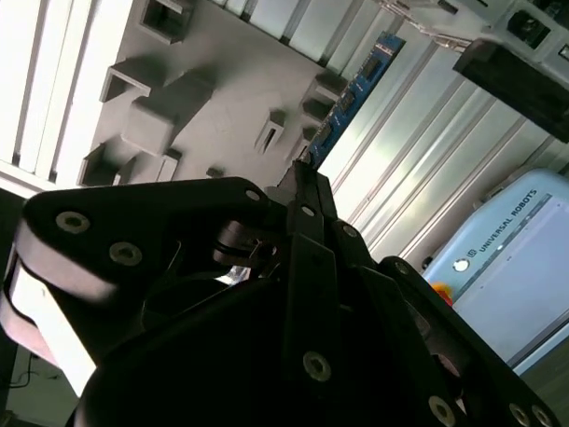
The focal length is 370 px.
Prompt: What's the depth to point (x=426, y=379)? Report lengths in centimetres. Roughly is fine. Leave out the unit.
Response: 7

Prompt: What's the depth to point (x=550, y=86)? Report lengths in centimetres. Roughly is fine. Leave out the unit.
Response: 19

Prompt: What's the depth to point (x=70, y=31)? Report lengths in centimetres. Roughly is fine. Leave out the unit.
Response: 33

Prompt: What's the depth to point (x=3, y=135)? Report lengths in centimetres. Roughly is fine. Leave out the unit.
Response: 38

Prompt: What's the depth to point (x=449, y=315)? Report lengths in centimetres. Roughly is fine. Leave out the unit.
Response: 11

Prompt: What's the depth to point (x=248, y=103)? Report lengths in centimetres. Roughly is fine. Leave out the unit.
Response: 35

